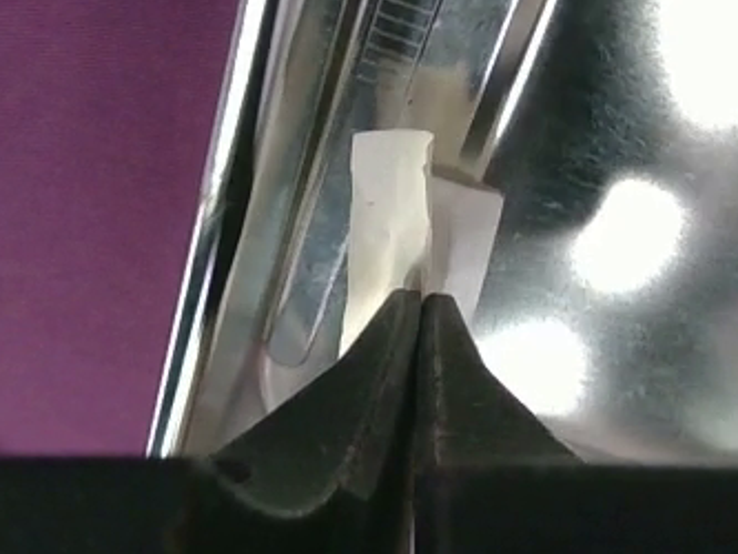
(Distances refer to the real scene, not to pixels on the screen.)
Say how far point (x=187, y=282) is from point (x=74, y=196).
Somewhere around 59 mm.
For point (x=187, y=282) and point (x=530, y=313), which is farther from the camera?
Farther: point (x=530, y=313)
what is distance between point (x=730, y=207) and point (x=530, y=313)
They're about 43 mm apart.
Which is the more distant of point (x=74, y=196) and point (x=730, y=207)?
The farther one is point (x=74, y=196).
